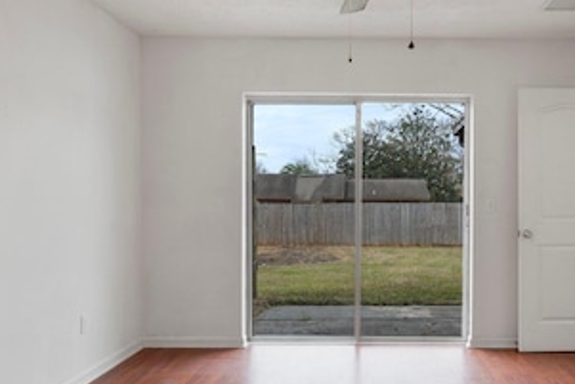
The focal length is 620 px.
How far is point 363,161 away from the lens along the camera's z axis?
525cm

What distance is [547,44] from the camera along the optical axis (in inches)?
192

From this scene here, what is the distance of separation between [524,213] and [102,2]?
344cm

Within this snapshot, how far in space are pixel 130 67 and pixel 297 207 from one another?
171cm

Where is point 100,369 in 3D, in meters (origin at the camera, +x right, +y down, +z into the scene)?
(-1.26, 1.23, 4.42)

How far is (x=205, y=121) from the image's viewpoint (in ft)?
17.1

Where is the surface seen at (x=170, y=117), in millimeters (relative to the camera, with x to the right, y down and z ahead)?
(-917, -597, 5249)

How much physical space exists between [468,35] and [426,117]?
78cm

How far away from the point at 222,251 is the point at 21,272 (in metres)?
1.86

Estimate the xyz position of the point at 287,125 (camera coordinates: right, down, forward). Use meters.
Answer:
(0.02, -0.57, 5.39)

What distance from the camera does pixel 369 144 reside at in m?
5.25

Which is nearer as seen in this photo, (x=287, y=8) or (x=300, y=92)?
(x=287, y=8)

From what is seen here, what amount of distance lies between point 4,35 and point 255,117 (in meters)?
2.31

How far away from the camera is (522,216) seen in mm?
4747

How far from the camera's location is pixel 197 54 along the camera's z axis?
17.1 feet

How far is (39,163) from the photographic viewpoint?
3715 mm

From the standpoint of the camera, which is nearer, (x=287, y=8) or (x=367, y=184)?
(x=287, y=8)

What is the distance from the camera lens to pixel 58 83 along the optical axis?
3.96m

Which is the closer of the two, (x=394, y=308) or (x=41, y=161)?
(x=41, y=161)

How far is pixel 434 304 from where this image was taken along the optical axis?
5.30 m

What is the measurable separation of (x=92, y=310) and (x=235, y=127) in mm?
1798
